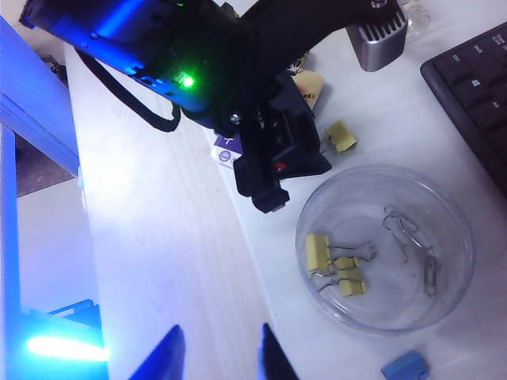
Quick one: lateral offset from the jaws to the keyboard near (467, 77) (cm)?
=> Something like 17.2 cm to the right.
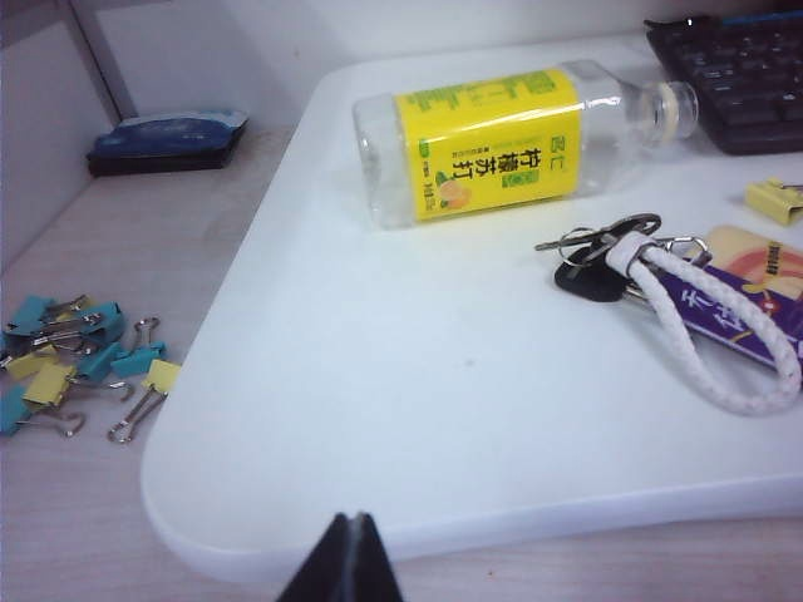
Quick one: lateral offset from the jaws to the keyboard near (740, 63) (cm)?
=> Something like 20.6 cm to the right.
